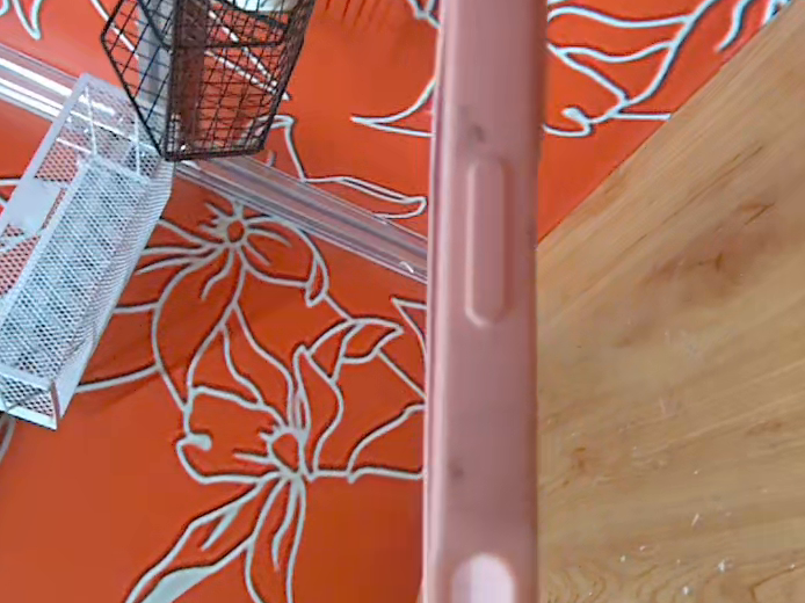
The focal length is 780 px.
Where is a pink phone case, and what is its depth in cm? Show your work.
Location: (477, 594)
Edge pixels: (425, 437), (536, 437)
Apparent size = 536 - 425 = 111 px
True size ~ 1.0 cm
Distance from the camera = focal length * true size / apparent size = 780 * 1.0 / 111 = 7.0 cm
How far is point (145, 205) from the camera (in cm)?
73.3
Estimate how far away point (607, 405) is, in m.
0.516
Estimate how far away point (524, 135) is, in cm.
8.2
